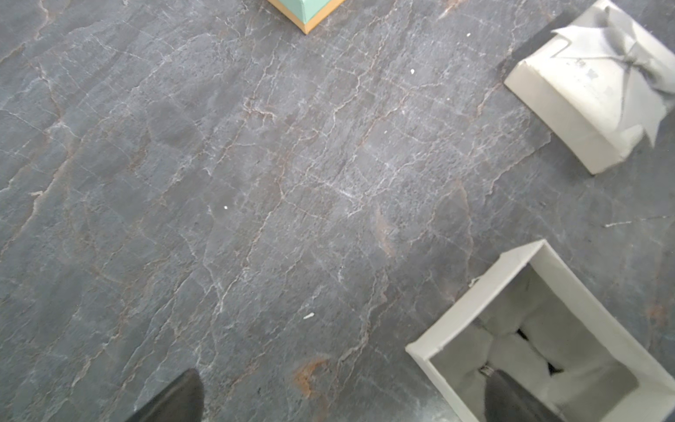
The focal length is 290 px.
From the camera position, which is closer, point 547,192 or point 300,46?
point 547,192

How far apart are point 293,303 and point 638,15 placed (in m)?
0.286

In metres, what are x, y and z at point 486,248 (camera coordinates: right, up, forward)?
(0.081, -0.019, 0.156)

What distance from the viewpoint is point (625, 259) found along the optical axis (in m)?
0.153

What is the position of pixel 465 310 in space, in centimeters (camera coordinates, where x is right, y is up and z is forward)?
(5.9, -4.3, 13.2)

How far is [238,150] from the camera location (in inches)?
6.81

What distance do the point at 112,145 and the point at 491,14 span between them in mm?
252

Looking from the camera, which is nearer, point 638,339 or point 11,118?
point 638,339

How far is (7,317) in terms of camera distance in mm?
153

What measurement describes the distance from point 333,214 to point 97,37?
190 millimetres

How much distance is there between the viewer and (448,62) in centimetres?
18.6

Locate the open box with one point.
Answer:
(454, 343)

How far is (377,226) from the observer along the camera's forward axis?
0.160 m

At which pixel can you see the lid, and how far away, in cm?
(600, 82), 15.6 cm

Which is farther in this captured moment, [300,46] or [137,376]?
[300,46]

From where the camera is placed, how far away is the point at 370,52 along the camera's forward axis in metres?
0.188

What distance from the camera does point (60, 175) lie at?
171mm

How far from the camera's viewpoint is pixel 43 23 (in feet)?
0.649

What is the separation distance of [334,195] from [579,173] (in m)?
0.144
